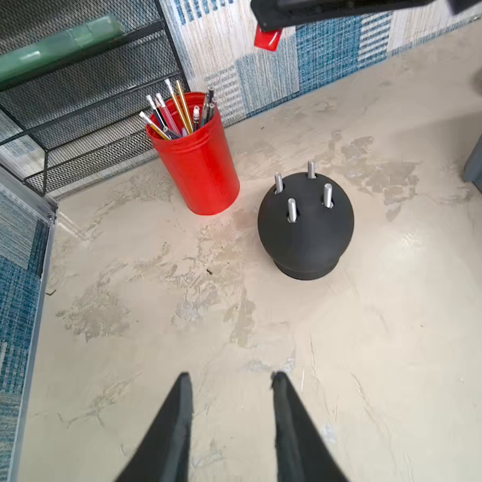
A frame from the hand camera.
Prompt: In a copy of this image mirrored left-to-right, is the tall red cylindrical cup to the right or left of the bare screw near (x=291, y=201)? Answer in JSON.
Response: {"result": "right"}

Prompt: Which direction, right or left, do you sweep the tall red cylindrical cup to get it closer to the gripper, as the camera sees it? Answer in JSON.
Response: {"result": "right"}

